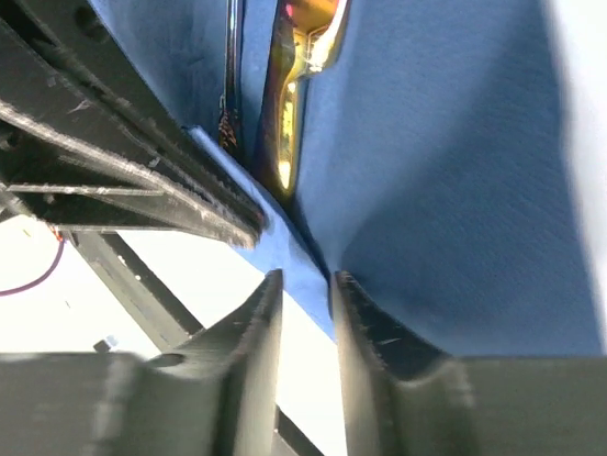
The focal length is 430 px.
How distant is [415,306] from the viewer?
133 millimetres

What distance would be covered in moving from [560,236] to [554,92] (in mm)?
30

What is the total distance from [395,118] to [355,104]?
0.01 meters

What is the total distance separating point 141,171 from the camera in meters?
0.13

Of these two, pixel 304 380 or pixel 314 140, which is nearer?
pixel 314 140

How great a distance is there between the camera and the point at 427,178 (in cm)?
10.6

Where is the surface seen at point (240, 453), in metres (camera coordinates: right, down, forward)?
(-0.009, 0.034, 0.065)

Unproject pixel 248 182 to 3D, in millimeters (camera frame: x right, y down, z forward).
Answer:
(-19, -16, 149)

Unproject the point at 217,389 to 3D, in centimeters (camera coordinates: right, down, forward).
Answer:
(-0.9, 1.7, 4.6)

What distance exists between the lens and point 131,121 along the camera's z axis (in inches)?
5.16

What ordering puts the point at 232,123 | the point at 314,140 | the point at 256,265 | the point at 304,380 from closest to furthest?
1. the point at 314,140
2. the point at 232,123
3. the point at 256,265
4. the point at 304,380

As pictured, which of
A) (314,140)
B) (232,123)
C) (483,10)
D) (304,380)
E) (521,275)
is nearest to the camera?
(483,10)

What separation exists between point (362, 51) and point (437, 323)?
81 mm

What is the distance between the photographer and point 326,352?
0.635 feet

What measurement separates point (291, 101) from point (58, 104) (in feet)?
0.21

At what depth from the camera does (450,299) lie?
121 millimetres

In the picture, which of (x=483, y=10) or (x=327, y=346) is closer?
(x=483, y=10)

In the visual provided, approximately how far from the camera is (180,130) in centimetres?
13.9

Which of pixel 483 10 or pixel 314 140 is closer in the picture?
pixel 483 10

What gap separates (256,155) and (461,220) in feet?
0.25

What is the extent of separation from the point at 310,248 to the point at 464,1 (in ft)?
0.32

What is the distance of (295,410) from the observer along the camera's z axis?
0.26 metres

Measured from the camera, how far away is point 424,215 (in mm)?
112
